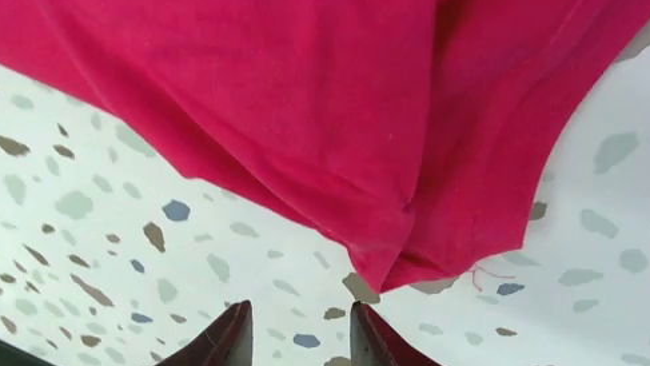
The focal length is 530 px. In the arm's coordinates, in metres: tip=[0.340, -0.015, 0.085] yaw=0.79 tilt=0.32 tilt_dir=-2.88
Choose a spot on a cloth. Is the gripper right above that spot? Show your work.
Cloth: pixel (378, 79)
Where the gripper would land: (343, 199)
Error right in the image: about 0.009 m
Error up in the image: about 0.047 m
Image right, in the arm's axes = (cos(yaw), sin(yaw)) = (cos(0.79), sin(0.79)) = (0.704, 0.710)
Image up, in the arm's axes = (-sin(yaw), cos(yaw)) = (-0.710, 0.704)
Move = error right * image right + error up * image up = 0.009 * (0.704, 0.710) + 0.047 * (-0.710, 0.704) = (-0.027, 0.039) m
Target = tip + move = (0.340, -0.015) + (-0.027, 0.039) = (0.313, 0.024) m
Length of the move = sqrt((-0.027)^2 + 0.039^2) = 0.047 m
Lined up (within 0.02 m)? 0.047 >= 0.02, so no
